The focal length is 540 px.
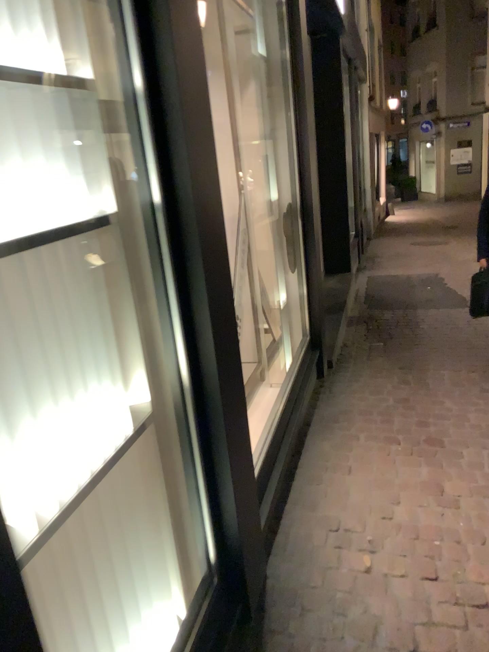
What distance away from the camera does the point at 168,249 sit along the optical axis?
4.39 ft

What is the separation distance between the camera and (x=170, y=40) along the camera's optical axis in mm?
1279

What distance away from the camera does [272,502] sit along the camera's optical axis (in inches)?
91.3

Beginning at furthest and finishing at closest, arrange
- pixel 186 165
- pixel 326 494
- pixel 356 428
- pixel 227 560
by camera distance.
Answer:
pixel 356 428 > pixel 326 494 > pixel 227 560 > pixel 186 165

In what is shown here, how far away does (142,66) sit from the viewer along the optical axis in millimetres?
1268

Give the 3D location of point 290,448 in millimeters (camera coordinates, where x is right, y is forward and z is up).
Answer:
(233, 2674, -642)

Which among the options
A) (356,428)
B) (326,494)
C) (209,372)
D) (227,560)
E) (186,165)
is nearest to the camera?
(186,165)

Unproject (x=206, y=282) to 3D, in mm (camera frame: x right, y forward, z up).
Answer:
(-97, 1407, 94)

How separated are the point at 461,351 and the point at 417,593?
2640mm

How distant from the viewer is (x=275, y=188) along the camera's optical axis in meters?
3.43

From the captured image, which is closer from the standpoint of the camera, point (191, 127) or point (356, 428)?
point (191, 127)

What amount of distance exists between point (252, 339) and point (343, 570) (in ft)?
6.36

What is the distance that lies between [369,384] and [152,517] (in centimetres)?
184

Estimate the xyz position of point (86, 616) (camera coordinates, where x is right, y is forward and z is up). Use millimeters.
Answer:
(-526, 1806, -997)

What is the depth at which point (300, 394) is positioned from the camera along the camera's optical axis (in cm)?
302

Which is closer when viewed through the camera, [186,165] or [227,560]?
[186,165]

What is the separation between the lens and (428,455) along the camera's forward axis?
102 inches

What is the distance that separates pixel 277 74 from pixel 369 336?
2305 mm

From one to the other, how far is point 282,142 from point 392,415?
1.74 metres

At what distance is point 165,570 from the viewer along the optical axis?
80.1 inches

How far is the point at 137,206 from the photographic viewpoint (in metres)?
1.39

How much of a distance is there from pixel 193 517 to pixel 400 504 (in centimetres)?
103

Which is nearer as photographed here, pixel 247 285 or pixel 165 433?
pixel 165 433
